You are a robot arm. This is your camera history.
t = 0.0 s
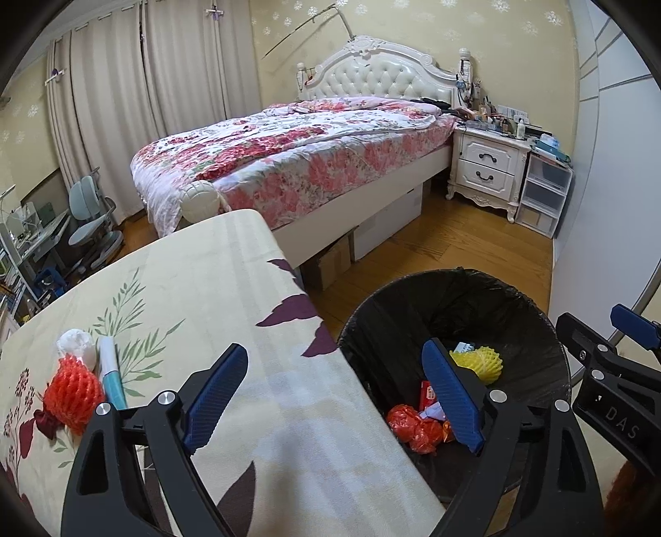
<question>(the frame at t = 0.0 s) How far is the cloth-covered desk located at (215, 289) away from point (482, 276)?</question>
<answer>About 313 mm</answer>
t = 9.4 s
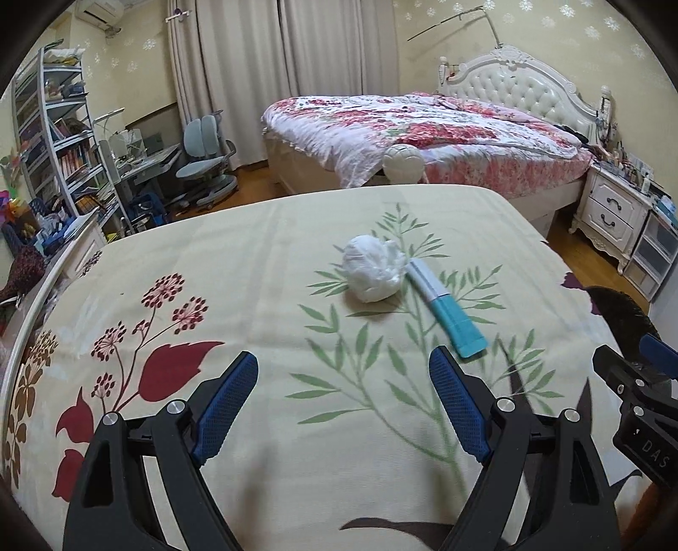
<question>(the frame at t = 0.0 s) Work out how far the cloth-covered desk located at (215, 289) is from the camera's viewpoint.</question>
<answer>About 219 mm</answer>
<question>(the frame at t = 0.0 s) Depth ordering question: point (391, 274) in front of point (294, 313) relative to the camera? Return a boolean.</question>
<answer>False</answer>
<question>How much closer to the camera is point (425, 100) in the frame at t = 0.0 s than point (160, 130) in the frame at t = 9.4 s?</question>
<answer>390 mm</answer>
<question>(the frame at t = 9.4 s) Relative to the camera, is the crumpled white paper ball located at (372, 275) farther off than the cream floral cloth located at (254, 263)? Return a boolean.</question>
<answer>False</answer>
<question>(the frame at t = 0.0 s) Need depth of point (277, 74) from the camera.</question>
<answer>About 2421 mm</answer>
